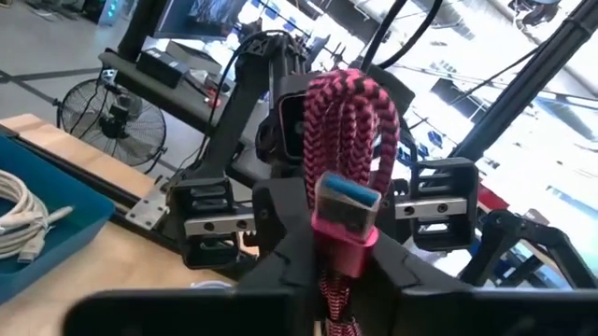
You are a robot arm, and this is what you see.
- the depth at the USB plug near 345,202? Use a full sentence. Not visible? Then just say NOT_FOUND.
- In this image, the depth of the USB plug near 345,202 is roughly 75 millimetres.
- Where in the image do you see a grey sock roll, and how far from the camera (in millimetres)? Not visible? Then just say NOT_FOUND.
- NOT_FOUND
